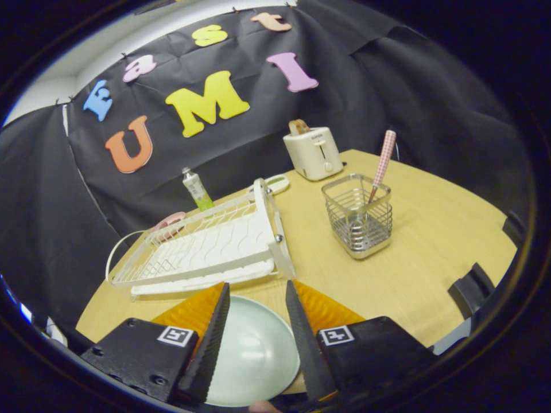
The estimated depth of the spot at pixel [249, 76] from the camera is 25.7 inches.
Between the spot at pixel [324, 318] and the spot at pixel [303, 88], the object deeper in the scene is the spot at pixel [303, 88].
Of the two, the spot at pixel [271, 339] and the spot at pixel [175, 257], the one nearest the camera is the spot at pixel [271, 339].
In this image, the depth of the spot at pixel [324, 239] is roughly 12.1 inches.
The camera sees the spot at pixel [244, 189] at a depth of 34.6 inches.
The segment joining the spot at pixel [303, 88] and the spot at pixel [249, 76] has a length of 10.3 inches.
